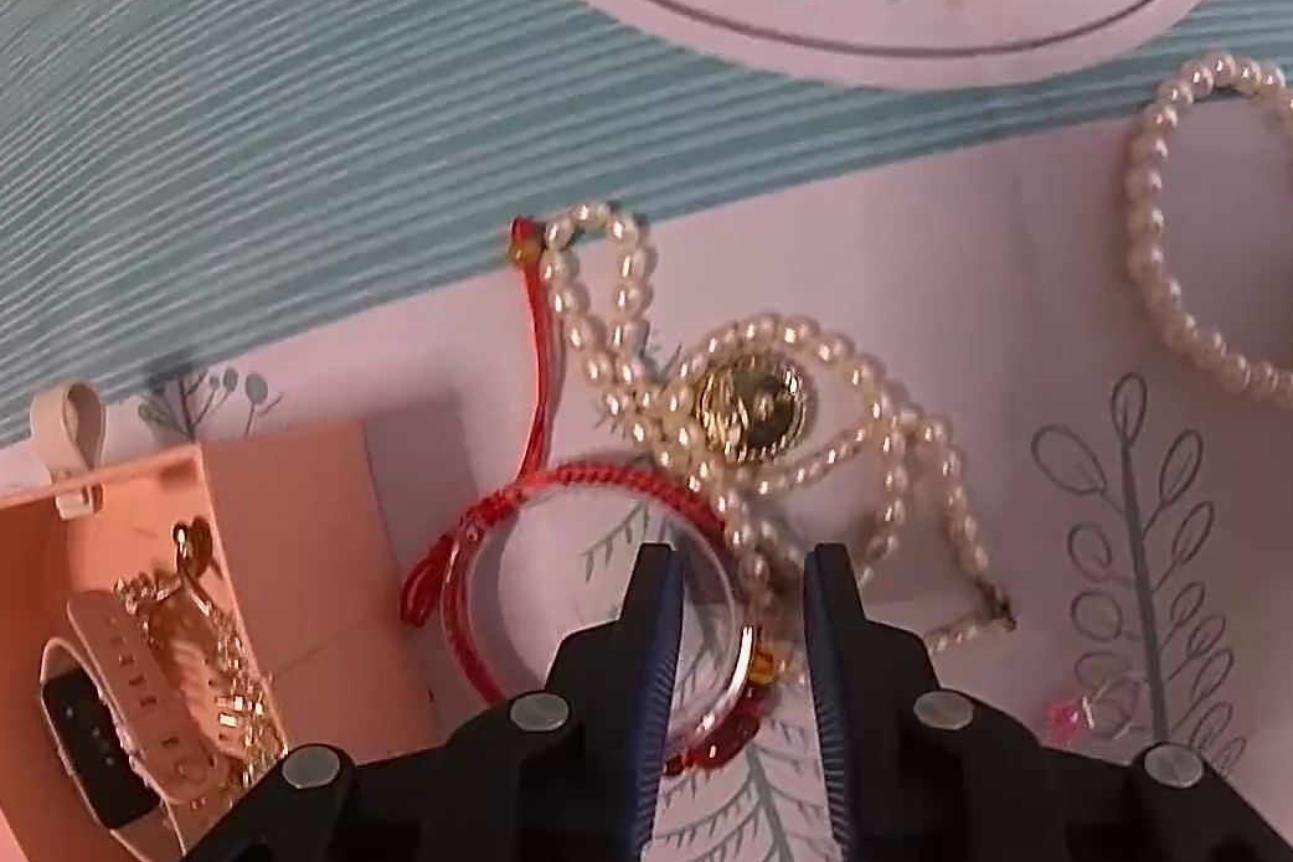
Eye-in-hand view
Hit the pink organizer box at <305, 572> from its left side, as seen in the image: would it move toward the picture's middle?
yes

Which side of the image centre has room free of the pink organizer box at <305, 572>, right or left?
right

